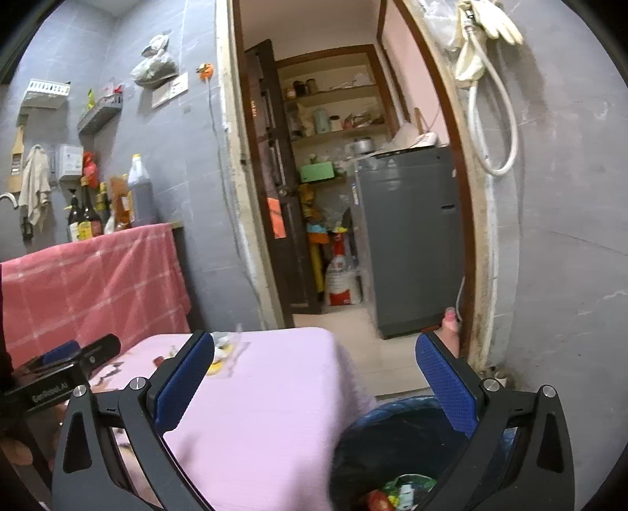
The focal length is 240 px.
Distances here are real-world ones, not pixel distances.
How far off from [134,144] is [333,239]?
1.302 metres

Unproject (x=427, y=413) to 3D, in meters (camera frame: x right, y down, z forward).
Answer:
(0.185, 0.241, 0.297)

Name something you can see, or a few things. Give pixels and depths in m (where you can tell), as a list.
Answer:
- hose (514,129)
- blue-lined trash bin (397,444): 0.314 m
- grey wall (569,275)

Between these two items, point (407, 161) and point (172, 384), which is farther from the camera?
point (407, 161)

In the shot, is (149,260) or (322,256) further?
(322,256)

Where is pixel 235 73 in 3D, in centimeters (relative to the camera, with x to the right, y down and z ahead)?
(-25.6, -63.4, 59.7)

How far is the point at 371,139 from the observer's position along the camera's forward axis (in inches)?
67.45

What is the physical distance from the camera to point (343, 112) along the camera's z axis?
1.726 m

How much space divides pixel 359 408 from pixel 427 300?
2.680 ft

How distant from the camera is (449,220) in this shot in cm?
93.8

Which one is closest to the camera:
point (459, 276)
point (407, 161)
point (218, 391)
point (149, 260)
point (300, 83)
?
point (218, 391)

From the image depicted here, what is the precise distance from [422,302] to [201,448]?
1072 millimetres

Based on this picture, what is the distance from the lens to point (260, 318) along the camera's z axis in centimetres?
74.4

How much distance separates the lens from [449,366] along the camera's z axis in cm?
7.4

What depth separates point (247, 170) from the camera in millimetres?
669

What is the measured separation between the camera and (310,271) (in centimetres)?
155.2

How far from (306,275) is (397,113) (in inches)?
55.60

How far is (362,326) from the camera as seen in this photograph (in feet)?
4.274
